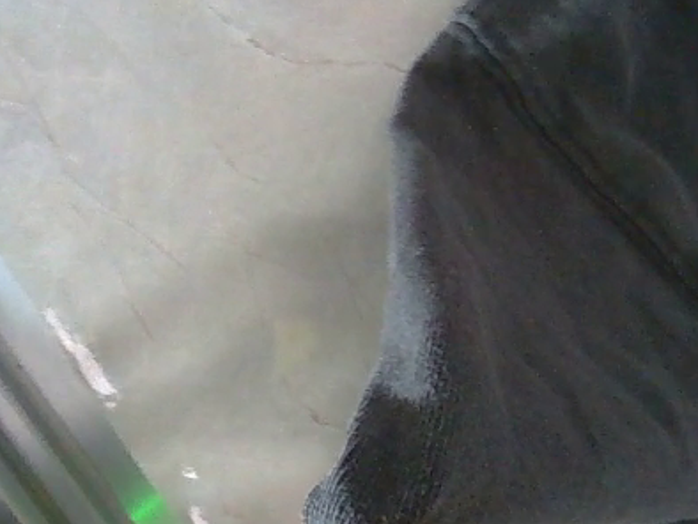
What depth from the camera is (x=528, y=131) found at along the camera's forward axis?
0.204 metres

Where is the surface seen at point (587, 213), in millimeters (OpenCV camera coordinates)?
(71, -14, 206)

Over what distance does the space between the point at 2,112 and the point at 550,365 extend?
6.86 inches

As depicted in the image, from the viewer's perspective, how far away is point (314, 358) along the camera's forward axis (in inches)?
8.56

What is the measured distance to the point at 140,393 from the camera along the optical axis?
214 mm

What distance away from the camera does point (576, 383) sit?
0.189 m

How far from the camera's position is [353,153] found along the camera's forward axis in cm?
21.7

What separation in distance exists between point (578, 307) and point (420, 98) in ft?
0.247

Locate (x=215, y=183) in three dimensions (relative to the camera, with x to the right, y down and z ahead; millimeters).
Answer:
(-40, -24, 215)

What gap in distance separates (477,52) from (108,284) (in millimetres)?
128

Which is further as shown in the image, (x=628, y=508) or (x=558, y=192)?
(x=558, y=192)

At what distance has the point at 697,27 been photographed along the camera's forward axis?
207 mm

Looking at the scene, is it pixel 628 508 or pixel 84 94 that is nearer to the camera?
pixel 628 508

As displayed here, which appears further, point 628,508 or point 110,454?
point 110,454

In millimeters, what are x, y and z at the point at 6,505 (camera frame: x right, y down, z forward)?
(-107, 76, 213)

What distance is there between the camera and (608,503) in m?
0.178

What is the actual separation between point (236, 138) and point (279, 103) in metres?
0.017

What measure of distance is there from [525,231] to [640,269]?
3.8 cm

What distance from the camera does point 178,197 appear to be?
21.4cm

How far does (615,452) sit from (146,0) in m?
0.187

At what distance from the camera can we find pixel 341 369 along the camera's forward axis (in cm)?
21.8
